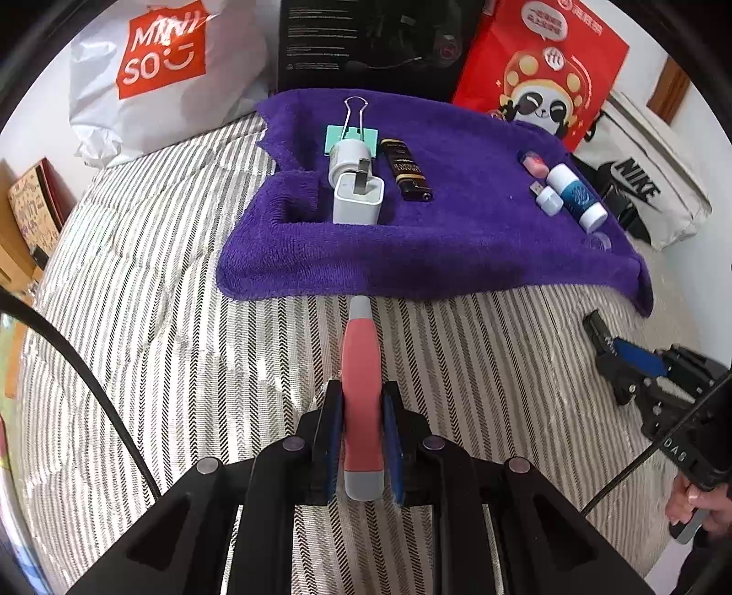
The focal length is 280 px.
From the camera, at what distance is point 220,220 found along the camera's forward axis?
0.536 feet

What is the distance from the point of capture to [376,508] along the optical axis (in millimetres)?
105

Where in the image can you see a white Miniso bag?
[160, 73]

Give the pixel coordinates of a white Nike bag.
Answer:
(641, 182)

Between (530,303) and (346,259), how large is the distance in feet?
0.426

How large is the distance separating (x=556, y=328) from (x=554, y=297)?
27 mm

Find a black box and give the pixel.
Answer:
(375,41)

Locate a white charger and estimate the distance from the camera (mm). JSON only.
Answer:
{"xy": [357, 198], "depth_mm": 139}

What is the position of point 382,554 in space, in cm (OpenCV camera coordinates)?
(1.0, 10.8, 9.4)

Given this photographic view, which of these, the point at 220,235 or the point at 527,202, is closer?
the point at 220,235

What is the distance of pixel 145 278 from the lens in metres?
0.139

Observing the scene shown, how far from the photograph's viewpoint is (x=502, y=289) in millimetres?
165

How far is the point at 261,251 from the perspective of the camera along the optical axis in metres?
0.121

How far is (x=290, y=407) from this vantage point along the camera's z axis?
4.78 inches

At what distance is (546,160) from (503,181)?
0.126 metres

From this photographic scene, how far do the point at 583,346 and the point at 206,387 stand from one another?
0.242 meters

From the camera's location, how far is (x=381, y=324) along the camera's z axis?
145 millimetres

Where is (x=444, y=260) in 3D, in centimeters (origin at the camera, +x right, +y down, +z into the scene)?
(4.2, -2.9, 13.5)

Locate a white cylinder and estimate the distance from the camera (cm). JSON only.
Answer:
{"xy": [348, 158], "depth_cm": 15.8}

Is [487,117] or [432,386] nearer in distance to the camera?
[432,386]

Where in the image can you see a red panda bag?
(544, 68)

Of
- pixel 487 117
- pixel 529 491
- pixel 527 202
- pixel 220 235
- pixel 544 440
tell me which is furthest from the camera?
pixel 487 117

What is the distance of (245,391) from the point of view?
121 millimetres
